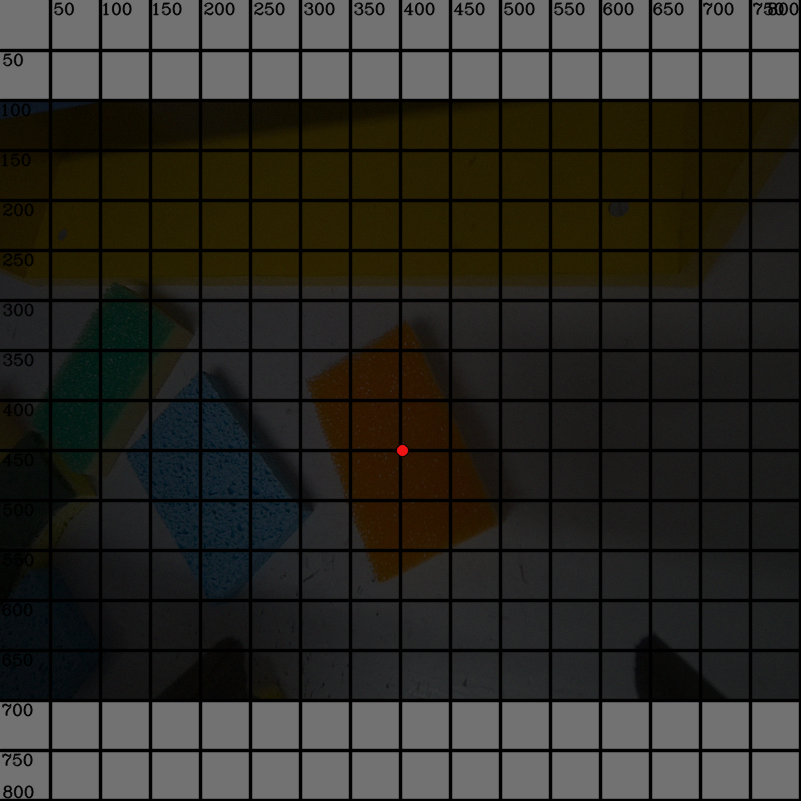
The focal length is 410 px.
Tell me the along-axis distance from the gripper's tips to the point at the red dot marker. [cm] 13 centimeters
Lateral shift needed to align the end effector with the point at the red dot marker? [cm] 2 centimeters to the left
